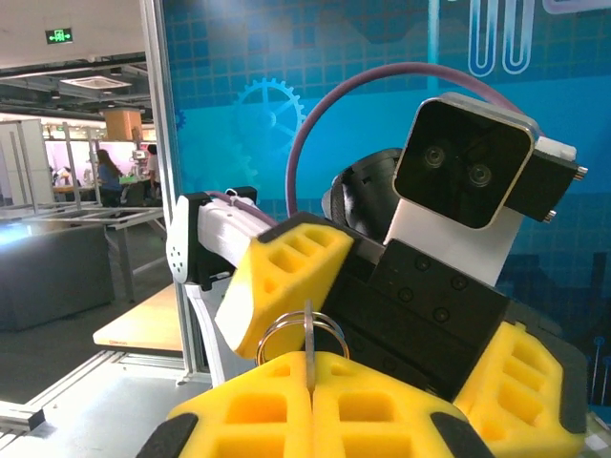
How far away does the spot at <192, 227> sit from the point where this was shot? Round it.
~17 in
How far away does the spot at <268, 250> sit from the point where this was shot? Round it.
~5 in
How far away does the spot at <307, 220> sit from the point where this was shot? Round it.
~6 in
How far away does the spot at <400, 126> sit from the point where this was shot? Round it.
~27 in
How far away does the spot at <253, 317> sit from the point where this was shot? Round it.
~4 in
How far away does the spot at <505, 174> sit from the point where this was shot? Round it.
~5 in
